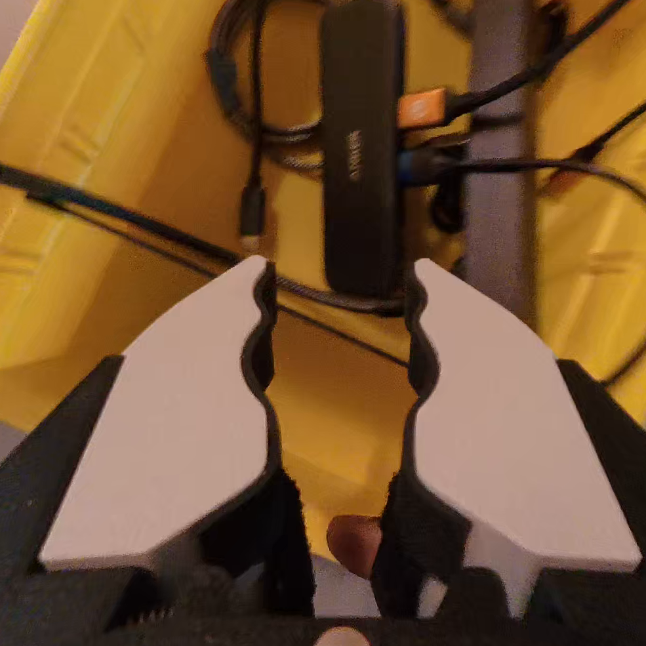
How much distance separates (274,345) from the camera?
0.254 metres

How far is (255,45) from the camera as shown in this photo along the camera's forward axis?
0.232 metres

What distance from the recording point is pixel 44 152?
6.69 inches

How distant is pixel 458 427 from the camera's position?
0.263 ft

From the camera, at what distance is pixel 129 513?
0.228 ft

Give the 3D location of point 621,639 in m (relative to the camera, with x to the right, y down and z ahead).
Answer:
(0.031, 0.033, 0.056)

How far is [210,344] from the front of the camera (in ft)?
0.320

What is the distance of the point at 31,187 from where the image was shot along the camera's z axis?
0.159m

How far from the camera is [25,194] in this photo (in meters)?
0.170

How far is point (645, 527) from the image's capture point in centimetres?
6.6

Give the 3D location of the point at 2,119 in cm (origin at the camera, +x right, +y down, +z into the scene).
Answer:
(-9.0, -5.8, 14.9)
